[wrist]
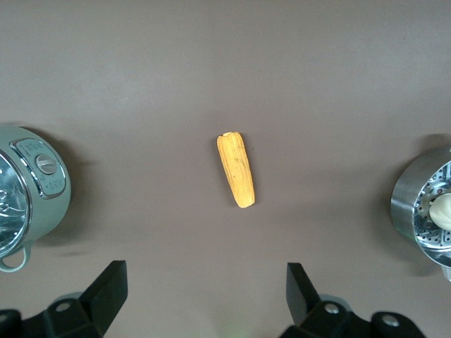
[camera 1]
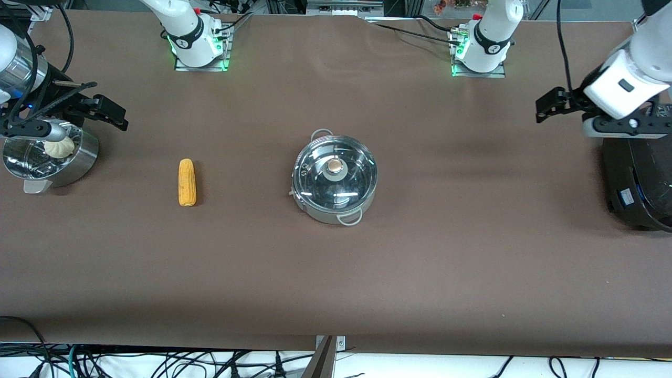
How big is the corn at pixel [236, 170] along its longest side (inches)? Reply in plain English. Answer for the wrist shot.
Best guess, 6.2 inches.
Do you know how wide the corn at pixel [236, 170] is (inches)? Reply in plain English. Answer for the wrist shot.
Maybe 2.0 inches.
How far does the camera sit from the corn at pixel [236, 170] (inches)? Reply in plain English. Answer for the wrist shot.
It's 21.1 inches away.
